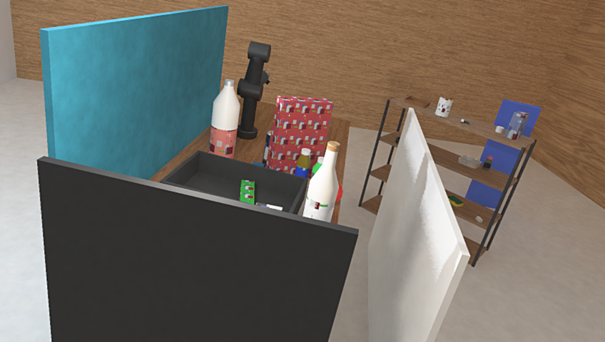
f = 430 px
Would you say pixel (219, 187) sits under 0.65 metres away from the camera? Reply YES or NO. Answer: NO
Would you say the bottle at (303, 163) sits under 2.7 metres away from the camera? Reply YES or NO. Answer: YES
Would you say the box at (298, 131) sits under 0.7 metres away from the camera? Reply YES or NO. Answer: NO
